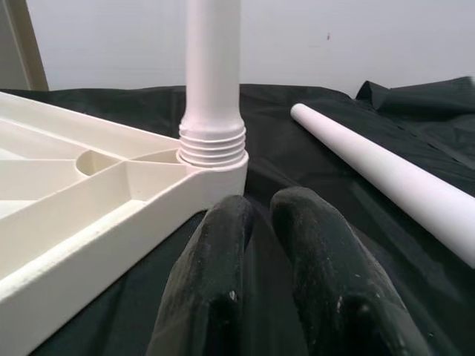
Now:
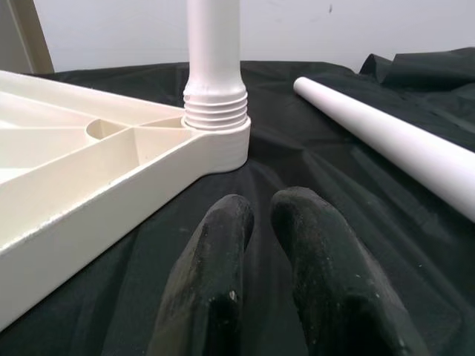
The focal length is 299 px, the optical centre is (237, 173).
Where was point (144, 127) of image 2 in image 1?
[137, 162]
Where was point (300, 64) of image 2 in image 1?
[297, 89]
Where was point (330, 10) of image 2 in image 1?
[328, 37]
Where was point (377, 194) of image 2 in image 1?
[378, 238]
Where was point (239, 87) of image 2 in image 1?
[237, 123]
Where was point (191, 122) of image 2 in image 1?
[187, 157]
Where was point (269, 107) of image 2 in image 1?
[266, 135]
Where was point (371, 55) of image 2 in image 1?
[367, 82]
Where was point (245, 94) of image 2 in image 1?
[243, 130]
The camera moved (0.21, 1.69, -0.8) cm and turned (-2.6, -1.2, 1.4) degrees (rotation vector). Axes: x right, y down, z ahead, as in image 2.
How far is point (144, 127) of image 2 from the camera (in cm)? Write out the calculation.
In image 1: (137, 162)
Lens distortion: small
With the camera's turn undone = (137, 162) rotated by (2.6, 1.2, -1.4) degrees = (143, 151)
Shift in y = 151 - 127 = 24 px
Pixels from centre = 151 - 173 = -22 px
Depth = (focal length * move down - pixels from centre * move ahead) / shift = (299 * 1.69 - (-22) * (-0.8)) / 24 = (505.31 - 17.6) / 24 = 487.71 / 24 = 20.3 cm
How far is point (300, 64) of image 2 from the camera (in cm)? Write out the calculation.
In image 1: (297, 89)
Lens distortion: small
With the camera's turn undone = (297, 89) rotated by (2.6, 1.2, -1.4) degrees = (302, 72)
Shift in y = 72 - 64 = 8 px, too small to triangulate
Depth by eye ≈ 52.1 cm
